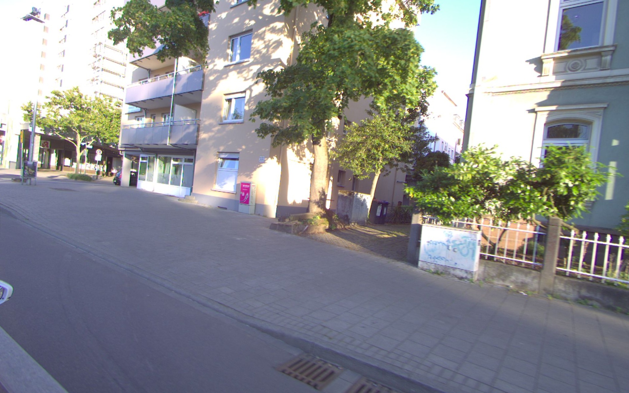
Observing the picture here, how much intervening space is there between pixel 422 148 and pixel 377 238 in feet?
16.2

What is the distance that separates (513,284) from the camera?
20.4 feet

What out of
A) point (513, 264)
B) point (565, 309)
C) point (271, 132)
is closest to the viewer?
point (565, 309)

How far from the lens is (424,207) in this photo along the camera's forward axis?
287 inches

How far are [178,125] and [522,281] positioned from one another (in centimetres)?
1762

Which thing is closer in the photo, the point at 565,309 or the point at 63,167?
the point at 565,309

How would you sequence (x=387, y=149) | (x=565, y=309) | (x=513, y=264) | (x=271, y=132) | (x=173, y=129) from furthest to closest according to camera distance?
(x=173, y=129), (x=387, y=149), (x=271, y=132), (x=513, y=264), (x=565, y=309)

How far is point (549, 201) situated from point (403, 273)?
329 centimetres

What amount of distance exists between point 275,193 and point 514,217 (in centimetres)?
970

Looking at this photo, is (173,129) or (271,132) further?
(173,129)

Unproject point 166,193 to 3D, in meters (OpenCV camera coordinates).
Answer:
(-10.27, -0.81, 22.17)

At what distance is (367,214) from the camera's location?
13.3 meters

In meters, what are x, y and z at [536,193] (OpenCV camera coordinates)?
(4.11, -0.21, 6.02)

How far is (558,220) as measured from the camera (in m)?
5.85

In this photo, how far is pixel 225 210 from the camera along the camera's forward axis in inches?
586

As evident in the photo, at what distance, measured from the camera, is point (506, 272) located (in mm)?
6322

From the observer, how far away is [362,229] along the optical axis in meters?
11.9

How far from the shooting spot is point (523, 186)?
6.09m

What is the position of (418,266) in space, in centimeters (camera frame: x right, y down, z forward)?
(228, 130, 717)

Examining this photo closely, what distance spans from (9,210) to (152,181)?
14603mm

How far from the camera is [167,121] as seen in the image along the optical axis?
22.4m

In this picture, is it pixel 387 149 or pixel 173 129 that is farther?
pixel 173 129

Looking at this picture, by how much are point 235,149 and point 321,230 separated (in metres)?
6.79
